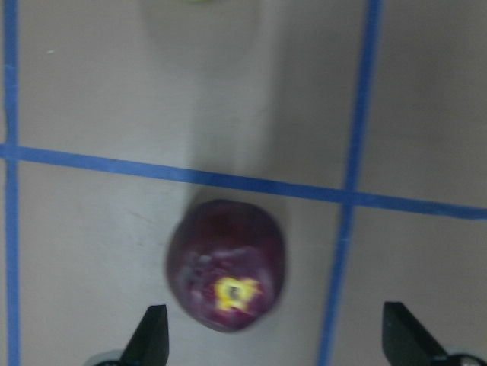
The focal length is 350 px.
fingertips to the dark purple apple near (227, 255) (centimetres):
4.2
